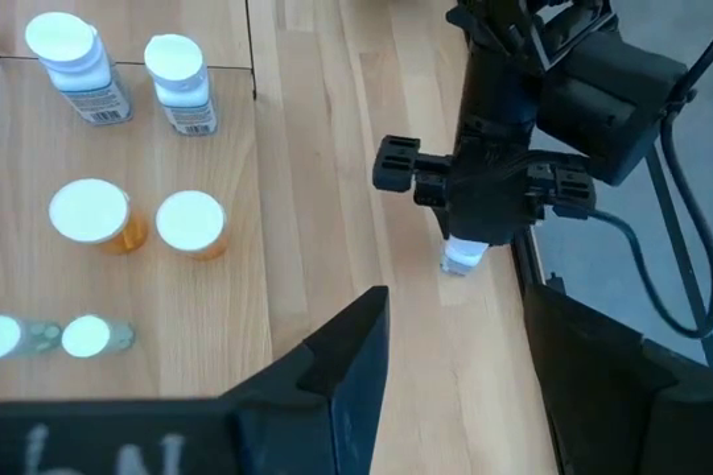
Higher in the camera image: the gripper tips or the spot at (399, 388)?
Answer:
In the camera image, the gripper tips appear higher than the spot at (399, 388).
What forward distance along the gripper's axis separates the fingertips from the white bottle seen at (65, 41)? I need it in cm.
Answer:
Around 22.6 centimeters forward.
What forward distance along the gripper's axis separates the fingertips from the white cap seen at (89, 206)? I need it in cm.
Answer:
Around 18.3 centimeters forward.
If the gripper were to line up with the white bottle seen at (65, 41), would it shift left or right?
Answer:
Left, as far as I can tell.
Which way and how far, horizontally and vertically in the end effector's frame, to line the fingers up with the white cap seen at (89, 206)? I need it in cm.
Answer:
In the end effector's frame, pointing the fingers straight at the white cap seen at (89, 206) calls for a shift of 23.5 centimeters left and 2.7 centimeters down.
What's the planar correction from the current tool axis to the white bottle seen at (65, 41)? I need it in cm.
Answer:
To line the gripper up with the white bottle seen at (65, 41) in its own frame, it should move 25.4 centimeters left and 8.0 centimeters up.
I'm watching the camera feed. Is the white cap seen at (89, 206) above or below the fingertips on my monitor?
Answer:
In the 2D image, the white cap seen at (89, 206) is above the fingertips.
